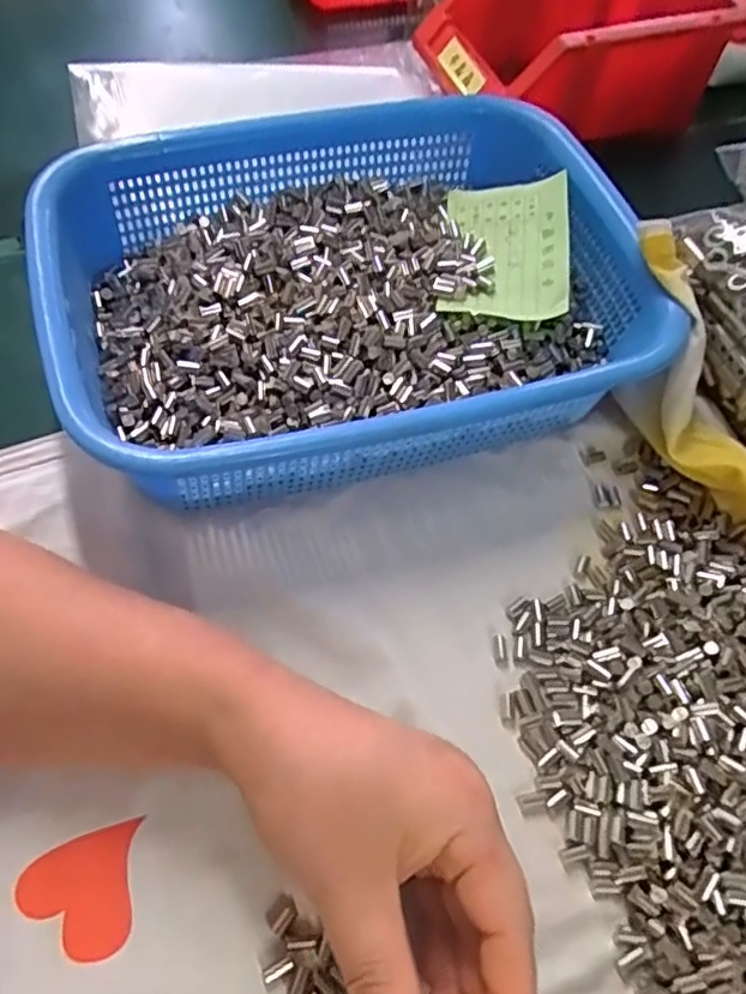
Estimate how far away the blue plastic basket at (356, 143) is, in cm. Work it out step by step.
Endpoints: (38, 348), (636, 236)
Physical size ≈ 30.8 cm
Apparent size = √((636 - 38)² + (348 - 236)²) = 608 px
Focal length ≈ 710 px
Distance from the camera = focal length × physical size / apparent size = 710 × 30.8 / 608 = 36.0 cm
